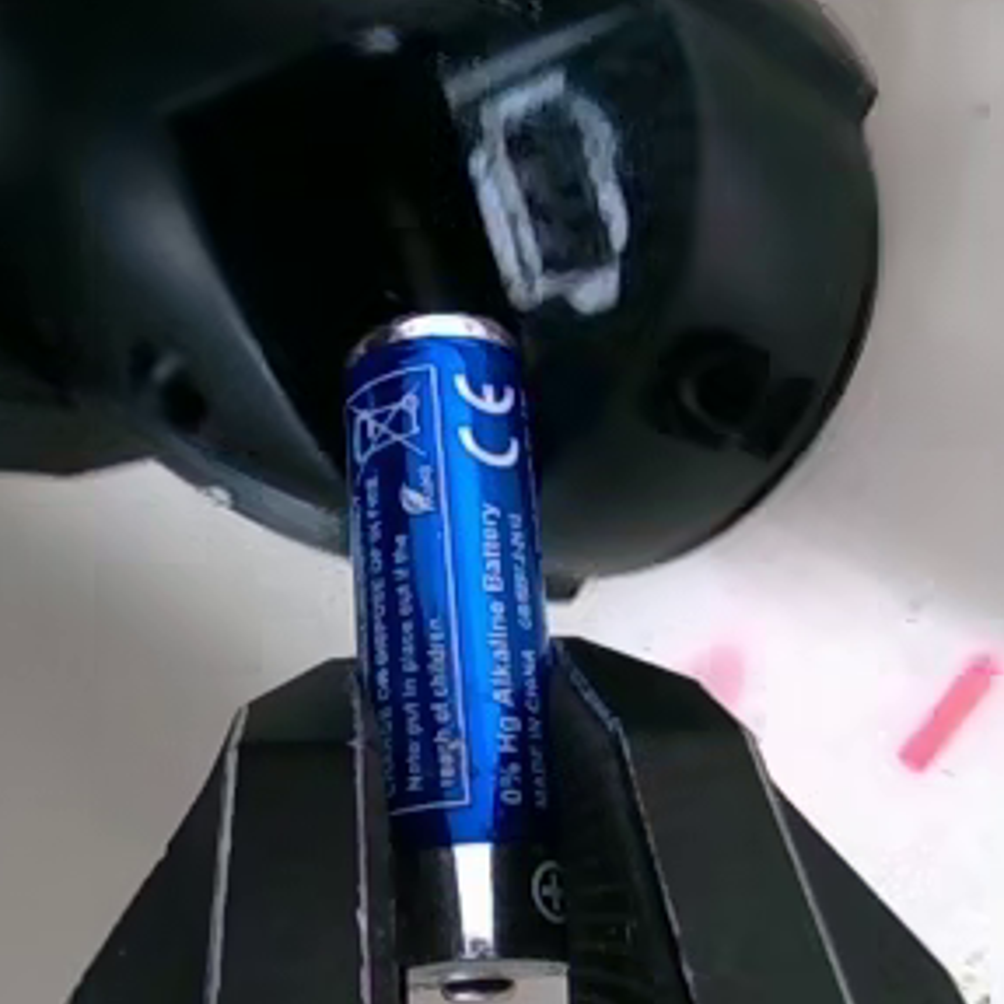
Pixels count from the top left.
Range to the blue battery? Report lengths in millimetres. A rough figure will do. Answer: ~94 millimetres
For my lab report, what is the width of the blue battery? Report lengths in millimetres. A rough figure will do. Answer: ~13 millimetres
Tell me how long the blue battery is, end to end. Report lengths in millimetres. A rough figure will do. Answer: ~49 millimetres
